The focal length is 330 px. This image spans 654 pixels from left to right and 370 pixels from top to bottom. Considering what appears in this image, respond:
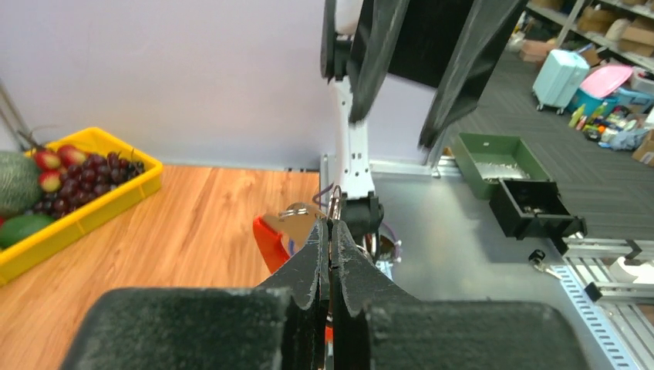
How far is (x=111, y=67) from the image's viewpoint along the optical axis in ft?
2.32

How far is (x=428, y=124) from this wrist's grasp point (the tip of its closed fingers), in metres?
0.06

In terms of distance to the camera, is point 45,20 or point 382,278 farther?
point 45,20

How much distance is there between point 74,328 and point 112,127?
49.7 centimetres

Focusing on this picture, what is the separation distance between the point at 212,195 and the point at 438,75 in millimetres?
639

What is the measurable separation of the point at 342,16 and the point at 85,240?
1.958ft

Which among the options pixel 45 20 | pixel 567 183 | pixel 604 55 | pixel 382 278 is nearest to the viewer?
pixel 382 278

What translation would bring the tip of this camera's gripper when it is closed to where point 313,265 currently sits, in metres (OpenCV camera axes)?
(-0.004, 0.004, -0.057)

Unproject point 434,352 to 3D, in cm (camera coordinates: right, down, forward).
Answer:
(0.9, 1.5, 3.1)

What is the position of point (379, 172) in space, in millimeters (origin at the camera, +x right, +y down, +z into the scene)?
(120, -41, 861)

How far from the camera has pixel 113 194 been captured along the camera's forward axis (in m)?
0.62

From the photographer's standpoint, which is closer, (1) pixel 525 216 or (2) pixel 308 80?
(1) pixel 525 216

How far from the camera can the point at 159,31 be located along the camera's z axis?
2.185 feet

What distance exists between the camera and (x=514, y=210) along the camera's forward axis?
0.69 m

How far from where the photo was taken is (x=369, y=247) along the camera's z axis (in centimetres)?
64.6

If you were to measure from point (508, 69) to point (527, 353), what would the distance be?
4.83 metres

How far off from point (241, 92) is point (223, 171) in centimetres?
19.0

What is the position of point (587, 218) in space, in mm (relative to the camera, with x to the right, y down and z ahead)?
(1614, 193, 2094)

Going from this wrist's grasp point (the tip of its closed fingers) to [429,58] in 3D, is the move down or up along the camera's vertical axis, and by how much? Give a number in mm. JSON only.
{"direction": "up", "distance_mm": 91}

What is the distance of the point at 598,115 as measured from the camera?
3043 millimetres

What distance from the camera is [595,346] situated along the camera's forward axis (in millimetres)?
552

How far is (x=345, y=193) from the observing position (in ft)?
1.75

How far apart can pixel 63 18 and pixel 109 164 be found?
0.30 meters

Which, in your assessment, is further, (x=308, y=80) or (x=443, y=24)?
(x=308, y=80)

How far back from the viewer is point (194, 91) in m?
0.75

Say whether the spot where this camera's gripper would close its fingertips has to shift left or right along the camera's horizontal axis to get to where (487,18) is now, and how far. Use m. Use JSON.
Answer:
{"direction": "right", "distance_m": 0.066}

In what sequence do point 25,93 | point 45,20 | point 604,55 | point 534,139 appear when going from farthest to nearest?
point 604,55, point 534,139, point 25,93, point 45,20
